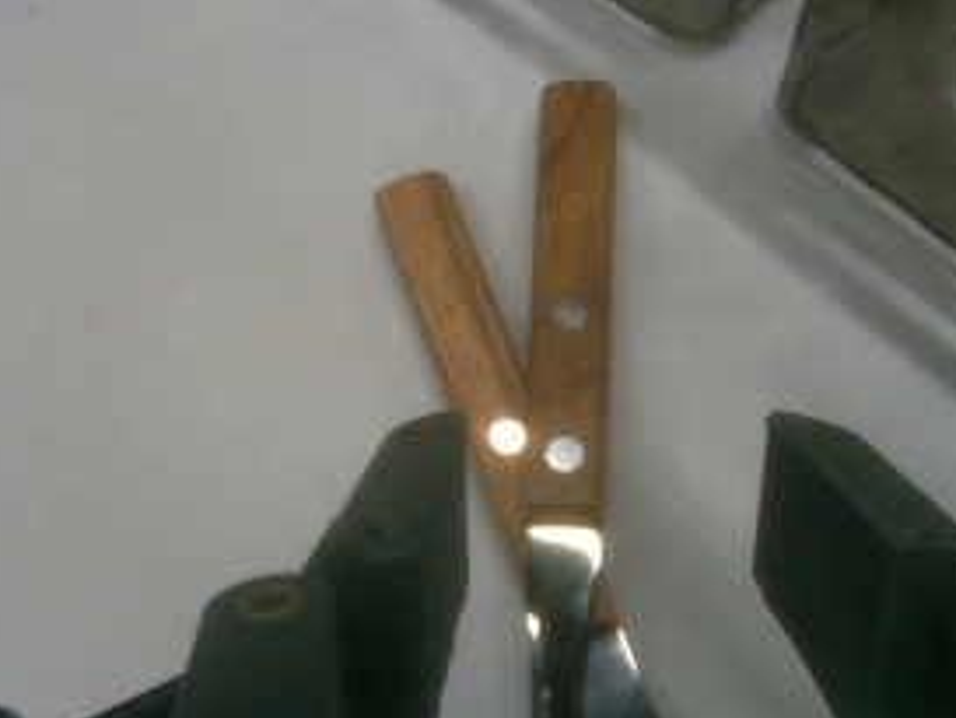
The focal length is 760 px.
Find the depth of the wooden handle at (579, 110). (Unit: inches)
It's about 6.4in away.
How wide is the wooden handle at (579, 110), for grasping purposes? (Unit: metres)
Just about 0.013m.
